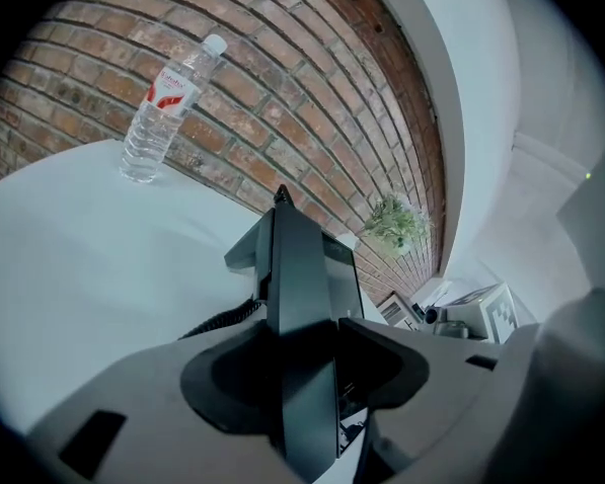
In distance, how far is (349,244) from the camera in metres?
0.399

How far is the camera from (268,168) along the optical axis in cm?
34.5

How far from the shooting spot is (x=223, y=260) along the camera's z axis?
0.613 feet

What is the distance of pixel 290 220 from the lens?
0.376ft

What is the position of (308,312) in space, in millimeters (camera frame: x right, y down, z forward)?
(4, 49, 101)

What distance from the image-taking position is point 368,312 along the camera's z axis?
0.398 m

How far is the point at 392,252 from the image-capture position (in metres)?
0.414

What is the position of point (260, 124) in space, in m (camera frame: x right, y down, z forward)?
(-0.089, -0.255, 0.280)

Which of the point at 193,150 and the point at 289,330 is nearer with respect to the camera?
the point at 289,330

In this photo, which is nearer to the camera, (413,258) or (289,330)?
(289,330)

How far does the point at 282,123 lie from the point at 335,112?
14.1 centimetres

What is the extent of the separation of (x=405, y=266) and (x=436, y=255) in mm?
725

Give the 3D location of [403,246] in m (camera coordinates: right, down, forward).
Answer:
(0.293, 0.012, 0.397)

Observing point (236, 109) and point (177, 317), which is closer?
point (177, 317)

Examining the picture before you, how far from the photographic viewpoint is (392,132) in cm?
39.1

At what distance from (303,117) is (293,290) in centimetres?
37.7

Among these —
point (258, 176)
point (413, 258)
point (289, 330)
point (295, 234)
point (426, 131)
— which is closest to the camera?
point (289, 330)

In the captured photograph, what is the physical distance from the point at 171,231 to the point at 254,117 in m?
0.280

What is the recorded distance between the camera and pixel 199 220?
0.698 feet

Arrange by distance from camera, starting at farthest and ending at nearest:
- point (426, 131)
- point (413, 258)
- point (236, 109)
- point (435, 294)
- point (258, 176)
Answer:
point (435, 294)
point (413, 258)
point (426, 131)
point (258, 176)
point (236, 109)

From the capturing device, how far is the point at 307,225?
0.402 feet

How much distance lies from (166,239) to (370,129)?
0.527 m

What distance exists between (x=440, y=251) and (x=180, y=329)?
209.6 cm
